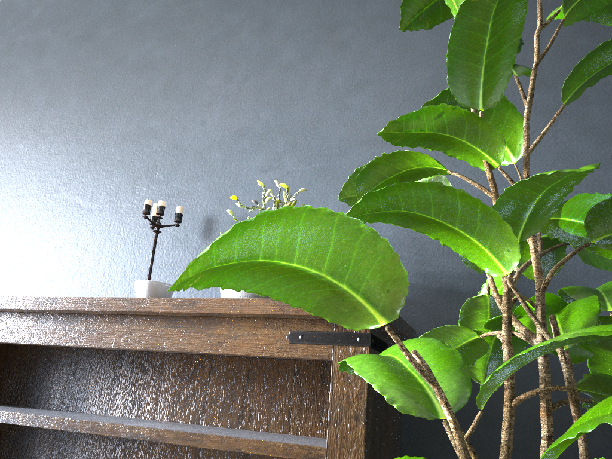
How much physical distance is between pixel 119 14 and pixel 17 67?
0.63 meters

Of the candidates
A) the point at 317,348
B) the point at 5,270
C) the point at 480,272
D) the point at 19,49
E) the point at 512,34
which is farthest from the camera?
the point at 19,49

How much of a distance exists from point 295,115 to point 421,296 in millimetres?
842

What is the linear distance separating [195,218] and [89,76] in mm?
1022

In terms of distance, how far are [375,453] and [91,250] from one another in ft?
4.78

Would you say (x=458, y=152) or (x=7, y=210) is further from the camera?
(x=7, y=210)

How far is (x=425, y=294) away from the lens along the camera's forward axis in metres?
1.62

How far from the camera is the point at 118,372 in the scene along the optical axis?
187 centimetres

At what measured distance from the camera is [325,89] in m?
1.99

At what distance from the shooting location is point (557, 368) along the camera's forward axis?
1434mm

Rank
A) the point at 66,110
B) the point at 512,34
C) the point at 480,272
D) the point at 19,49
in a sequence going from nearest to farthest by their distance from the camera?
1. the point at 512,34
2. the point at 480,272
3. the point at 66,110
4. the point at 19,49

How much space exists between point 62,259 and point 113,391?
65cm

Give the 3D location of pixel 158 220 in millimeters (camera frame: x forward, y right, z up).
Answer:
(1899, -528, 61)

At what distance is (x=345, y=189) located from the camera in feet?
3.92

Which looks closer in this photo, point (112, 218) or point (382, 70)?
point (382, 70)

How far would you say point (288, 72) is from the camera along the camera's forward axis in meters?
2.08

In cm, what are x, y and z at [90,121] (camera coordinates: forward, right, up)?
(239, -97, 52)

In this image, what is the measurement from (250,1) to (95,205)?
1.09m

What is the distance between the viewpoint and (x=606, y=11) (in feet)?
3.72

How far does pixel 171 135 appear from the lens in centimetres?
219

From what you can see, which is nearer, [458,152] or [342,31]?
[458,152]

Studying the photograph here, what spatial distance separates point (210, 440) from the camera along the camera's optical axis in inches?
51.1

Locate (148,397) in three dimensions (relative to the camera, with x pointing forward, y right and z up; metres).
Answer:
(1.79, -0.53, -0.54)
